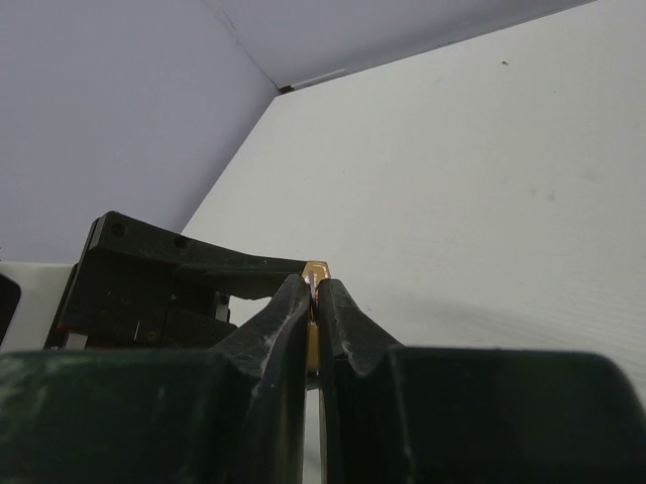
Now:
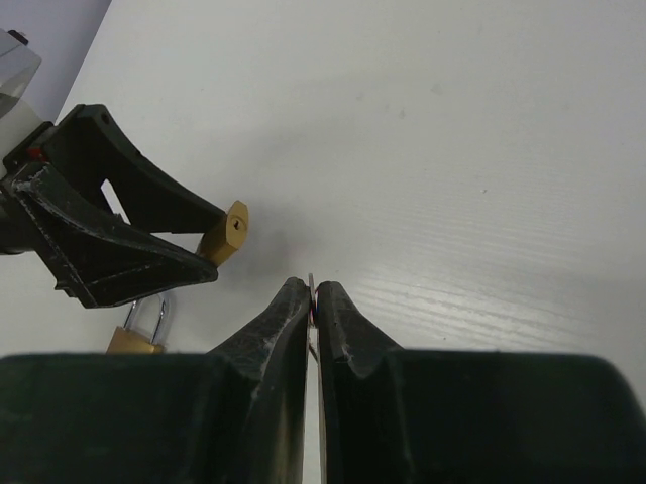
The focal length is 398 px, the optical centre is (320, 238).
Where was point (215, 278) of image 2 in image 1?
hidden
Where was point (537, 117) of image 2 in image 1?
out of view
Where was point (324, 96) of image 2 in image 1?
[465, 180]
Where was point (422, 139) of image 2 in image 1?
[575, 219]
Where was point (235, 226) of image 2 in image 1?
moved
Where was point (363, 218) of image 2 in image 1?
[510, 290]
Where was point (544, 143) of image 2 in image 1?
out of view
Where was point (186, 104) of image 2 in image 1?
[327, 185]
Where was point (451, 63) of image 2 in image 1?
[604, 152]
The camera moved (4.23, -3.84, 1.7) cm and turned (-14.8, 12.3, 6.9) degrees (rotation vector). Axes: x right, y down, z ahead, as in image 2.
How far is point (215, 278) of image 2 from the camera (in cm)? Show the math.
Same point in image 1: hidden, so can't triangulate
Depth by eye ≈ 27.1 cm
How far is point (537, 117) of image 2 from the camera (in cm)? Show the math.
Same point in image 1: out of view, so can't triangulate
Depth by eye ≈ 25.8 cm
